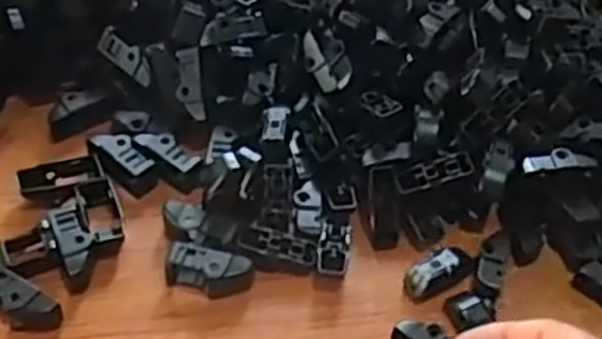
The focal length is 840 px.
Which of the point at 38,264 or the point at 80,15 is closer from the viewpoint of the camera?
the point at 38,264

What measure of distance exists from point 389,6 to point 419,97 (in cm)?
6.5

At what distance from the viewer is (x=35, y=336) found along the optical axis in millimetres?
465

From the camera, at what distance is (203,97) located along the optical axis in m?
0.545

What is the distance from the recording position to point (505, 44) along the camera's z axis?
1.804ft

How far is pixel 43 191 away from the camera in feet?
1.710

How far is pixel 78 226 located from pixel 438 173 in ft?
0.718

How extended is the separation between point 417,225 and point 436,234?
13 millimetres

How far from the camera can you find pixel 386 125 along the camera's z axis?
0.544 m

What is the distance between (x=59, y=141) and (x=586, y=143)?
0.347 metres

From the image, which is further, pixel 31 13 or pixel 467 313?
pixel 31 13

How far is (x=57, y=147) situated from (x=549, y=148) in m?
0.319

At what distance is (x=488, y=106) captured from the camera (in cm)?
52.3

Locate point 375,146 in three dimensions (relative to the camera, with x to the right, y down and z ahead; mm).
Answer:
(47, -15, 534)

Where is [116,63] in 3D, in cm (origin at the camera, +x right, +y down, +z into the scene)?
(-12.2, -7.0, 55.9)

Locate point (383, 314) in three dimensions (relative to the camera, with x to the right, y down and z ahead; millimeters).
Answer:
(49, 85, 490)

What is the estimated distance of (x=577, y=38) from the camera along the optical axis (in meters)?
0.570

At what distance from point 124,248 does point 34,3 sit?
0.173 meters

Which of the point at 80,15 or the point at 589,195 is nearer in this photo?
the point at 589,195

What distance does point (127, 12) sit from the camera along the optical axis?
1.873ft

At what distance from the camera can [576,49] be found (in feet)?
1.827
